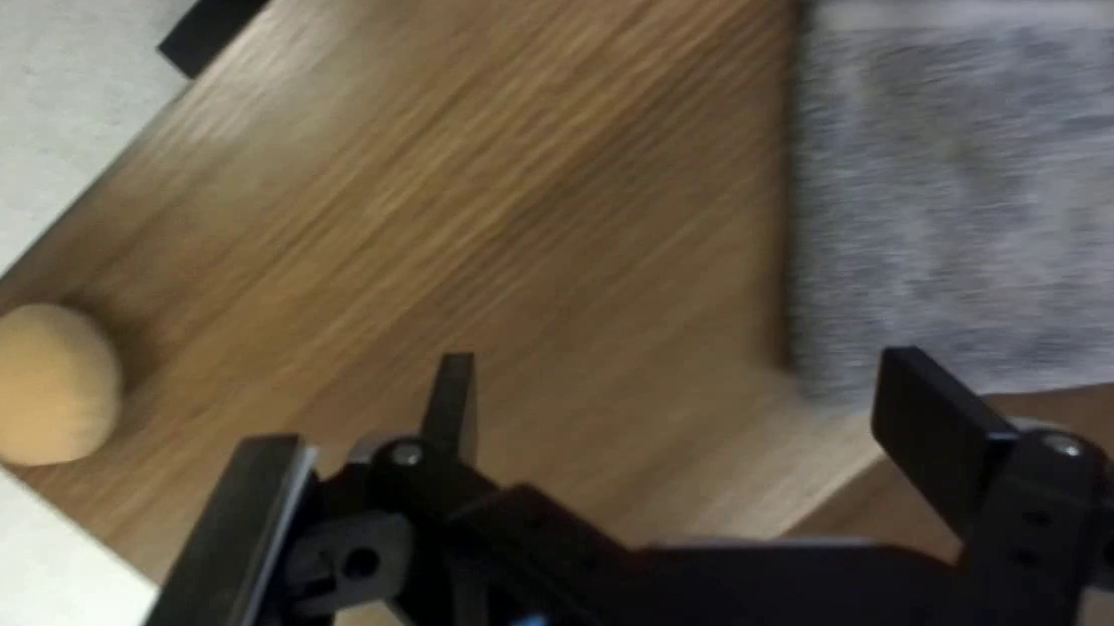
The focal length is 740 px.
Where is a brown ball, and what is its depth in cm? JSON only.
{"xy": [43, 372], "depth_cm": 25.5}
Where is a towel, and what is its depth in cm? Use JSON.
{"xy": [994, 138], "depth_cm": 25.4}
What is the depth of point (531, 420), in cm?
28.4
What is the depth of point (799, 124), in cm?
25.8
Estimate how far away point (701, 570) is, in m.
0.085
